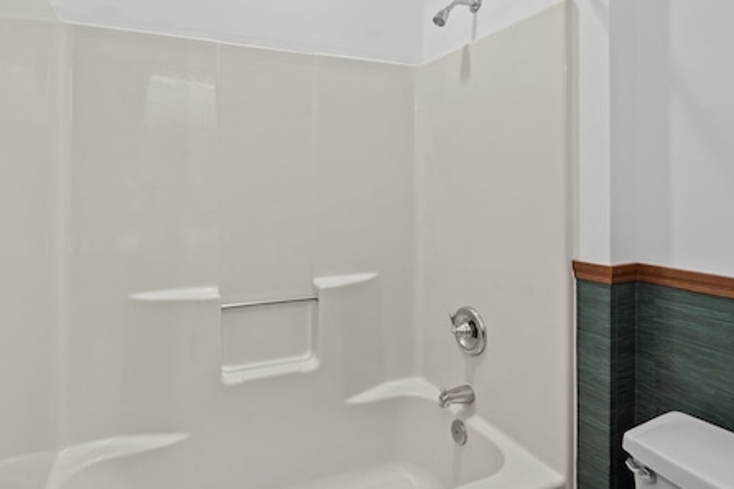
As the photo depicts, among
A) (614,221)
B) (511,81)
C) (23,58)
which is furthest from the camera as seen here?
(511,81)

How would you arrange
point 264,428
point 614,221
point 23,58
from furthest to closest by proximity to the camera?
point 264,428, point 614,221, point 23,58

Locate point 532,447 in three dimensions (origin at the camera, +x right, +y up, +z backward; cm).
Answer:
(49, -60, -144)

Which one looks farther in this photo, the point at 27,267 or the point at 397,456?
the point at 397,456

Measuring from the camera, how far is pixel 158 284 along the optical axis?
1546mm

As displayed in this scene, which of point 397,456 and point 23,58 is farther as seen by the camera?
point 397,456

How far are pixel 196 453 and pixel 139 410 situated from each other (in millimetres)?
251

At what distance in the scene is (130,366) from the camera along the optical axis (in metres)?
1.52

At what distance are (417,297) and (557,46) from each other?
1.10 metres

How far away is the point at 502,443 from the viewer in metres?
1.51

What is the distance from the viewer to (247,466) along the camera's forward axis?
167 cm

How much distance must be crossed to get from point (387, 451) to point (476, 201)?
1.07 metres

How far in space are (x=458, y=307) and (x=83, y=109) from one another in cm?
147

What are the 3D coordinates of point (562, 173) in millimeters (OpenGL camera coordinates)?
(538, 201, -1304)

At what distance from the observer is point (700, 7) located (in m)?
1.11

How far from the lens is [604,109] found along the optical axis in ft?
3.94

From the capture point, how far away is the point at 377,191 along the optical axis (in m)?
1.90

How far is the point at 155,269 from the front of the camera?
1538 millimetres

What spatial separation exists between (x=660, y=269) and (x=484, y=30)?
969 millimetres

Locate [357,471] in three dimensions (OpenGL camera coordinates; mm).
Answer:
(-43, -881, -1842)

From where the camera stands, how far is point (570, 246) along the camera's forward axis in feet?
4.31

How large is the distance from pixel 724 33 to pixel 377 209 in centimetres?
118

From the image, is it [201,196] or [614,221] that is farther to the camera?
[201,196]
